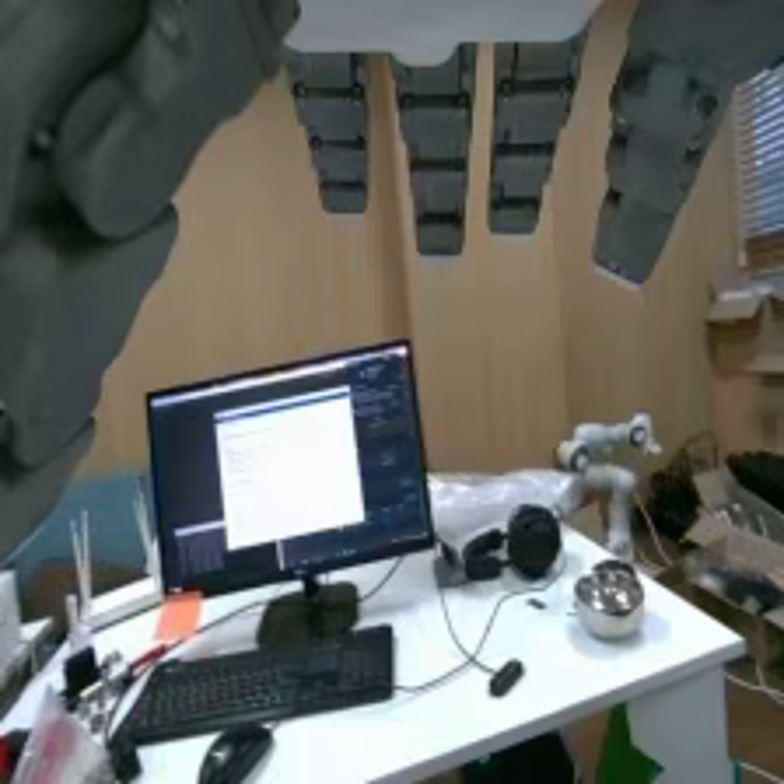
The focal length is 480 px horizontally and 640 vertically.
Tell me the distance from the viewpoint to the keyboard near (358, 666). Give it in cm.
79.7 cm.

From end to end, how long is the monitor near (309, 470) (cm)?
53.7 cm.

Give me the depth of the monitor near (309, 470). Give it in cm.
97.1 cm.

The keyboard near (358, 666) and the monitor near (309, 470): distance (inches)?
12.0 in.

